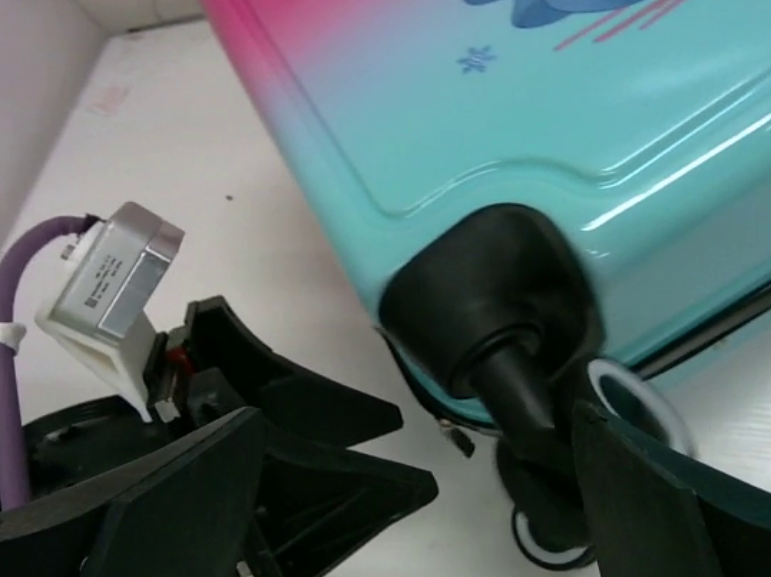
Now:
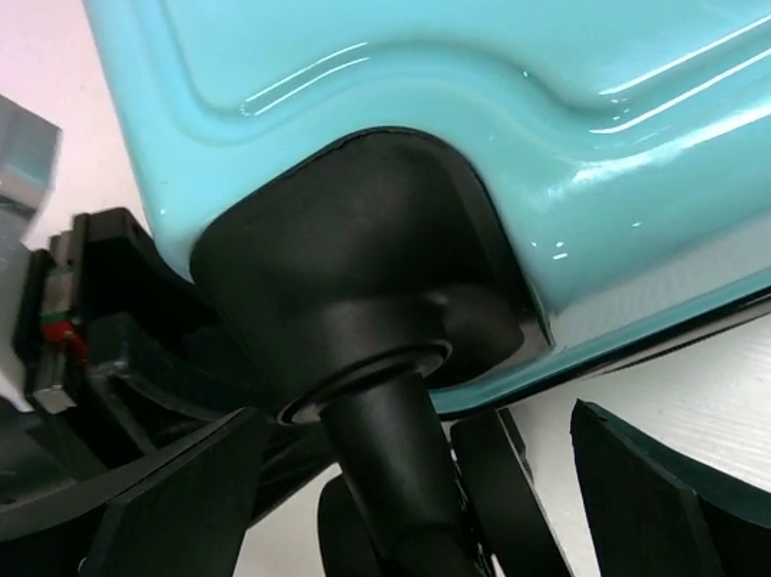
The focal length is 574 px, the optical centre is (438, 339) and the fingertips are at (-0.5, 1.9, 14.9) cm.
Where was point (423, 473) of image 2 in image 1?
[536, 400]
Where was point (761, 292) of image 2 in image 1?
[750, 295]
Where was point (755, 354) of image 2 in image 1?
out of view
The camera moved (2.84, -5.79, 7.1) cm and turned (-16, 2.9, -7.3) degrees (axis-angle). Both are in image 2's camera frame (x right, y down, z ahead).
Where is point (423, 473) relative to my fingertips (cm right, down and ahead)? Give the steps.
Match in image 1: (536, 400)
Lens distortion: small
Without the rotation = (536, 400) rotated by (16, -2.9, 7.3) degrees = (509, 249)
Shift in y = 249 - 473 = -224 px
Pixels from centre = 249 - 339 = -90 px
Depth = (focal length * move down - pixels from centre * move ahead) / shift = (574 * (-5.79) - (-90) * 7.1) / (-224) = (-3323.46 - (-639)) / (-224) = -2684.46 / (-224) = 12.0 cm
Right of the camera = (x - centre x) * depth / focal length = (423 - 438) * 12.0 / 574 = -0.3 cm
Down from the camera = (y - centre y) * depth / focal length = (473 - 339) * 12.0 / 574 = 2.8 cm
Offset = (right, down, depth) - fingertips = (-0.3, 2.8, 12.0) - (-0.5, 1.9, 14.9) = (0.2, 0.9, -2.9) cm
If I closed now, would that point be between the fingertips? maybe
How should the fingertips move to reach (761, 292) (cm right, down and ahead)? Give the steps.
Match in image 1: (750, 295)
Lens distortion: small
Without the rotation = (750, 295) rotated by (16, -2.9, 7.3) degrees = (742, 170)
Shift in y = 170 - 292 = -122 px
Pixels from centre = 170 - 339 = -169 px
Depth = (focal length * move down - pixels from centre * move ahead) / shift = (574 * (-5.79) - (-169) * 7.1) / (-122) = (-3323.46 - (-1199.9)) / (-122) = -2123.56 / (-122) = 17.4 cm
Right of the camera = (x - centre x) * depth / focal length = (761 - 438) * 17.4 / 574 = 9.8 cm
Down from the camera = (y - centre y) * depth / focal length = (292 - 339) * 17.4 / 574 = -1.4 cm
Offset = (right, down, depth) - fingertips = (9.8, -1.4, 17.4) - (-0.5, 1.9, 14.9) = (10.3, -3.3, 2.5) cm
If I closed now, would that point be between the fingertips? no
